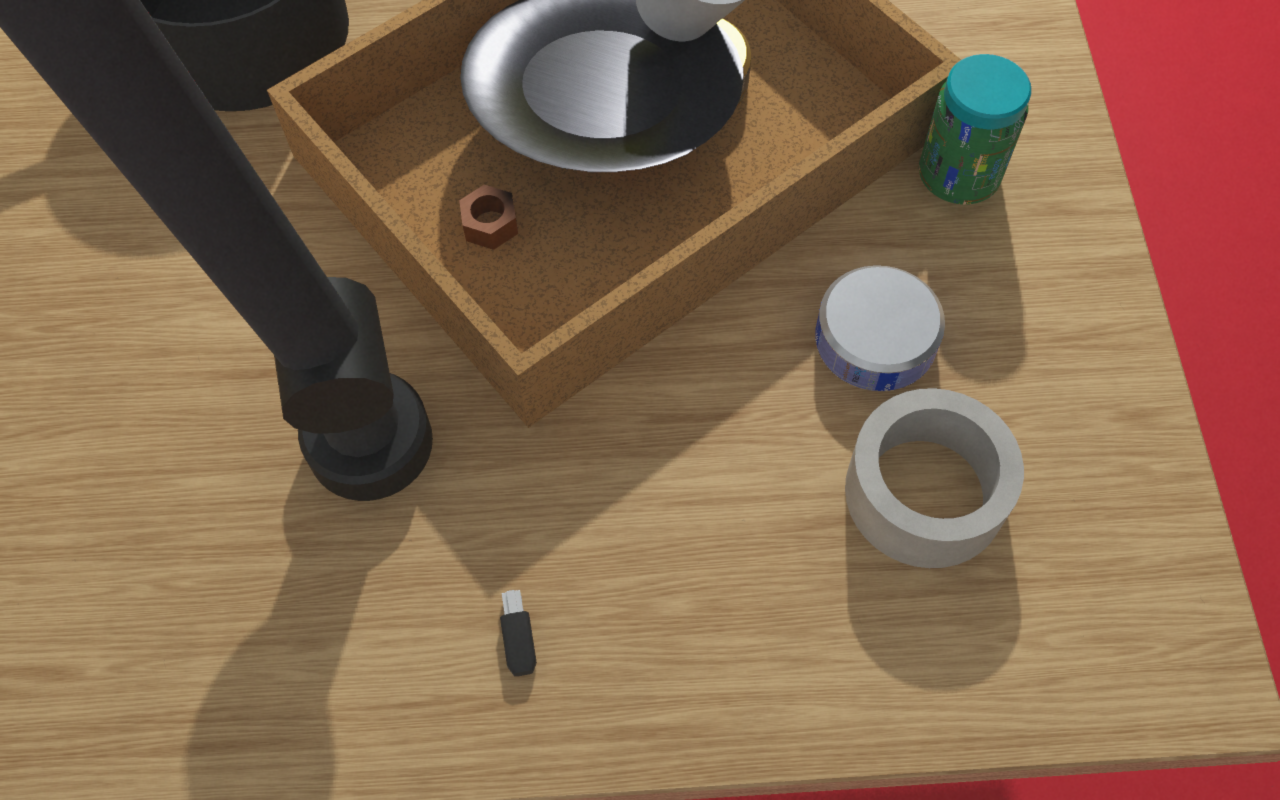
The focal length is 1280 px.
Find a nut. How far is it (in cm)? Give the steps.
Position in the image: (485, 204)
Edge pixels: (484, 185), (493, 249)
Size in pixels = sqrt((493 - 484)^2 + (249 - 185)^2) = 65 px
Real size: about 4.9 cm
Distance from the camera = focal length * real size / size in pixels = 1280 * 4.9 / 65 = 96.5 cm
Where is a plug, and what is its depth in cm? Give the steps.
Position in the image: (517, 635)
Edge pixels: (510, 590), (523, 674)
Size in pixels = sqrt((523 - 510)^2 + (674 - 590)^2) = 85 px
Real size: about 5.3 cm
Distance from the camera = focal length * real size / size in pixels = 1280 * 5.3 / 85 = 79.8 cm
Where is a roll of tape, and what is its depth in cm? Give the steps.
Position in the image: (953, 432)
Edge pixels: (896, 559), (970, 397)
Size in pixels = sqrt((970 - 896)^2 + (559 - 397)^2) = 178 px
Real size: about 11.4 cm
Distance from the camera = focal length * real size / size in pixels = 1280 * 11.4 / 178 = 82.0 cm
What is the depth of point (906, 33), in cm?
93.4
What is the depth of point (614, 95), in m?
0.938
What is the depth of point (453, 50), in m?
0.997
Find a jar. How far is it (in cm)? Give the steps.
Position in the image: (975, 128)
Edge pixels: (950, 201), (999, 56)
Size in pixels = sqrt((999 - 950)^2 + (201 - 56)^2) = 153 px
Real size: about 10.9 cm
Distance from the camera = focal length * real size / size in pixels = 1280 * 10.9 / 153 = 91.2 cm
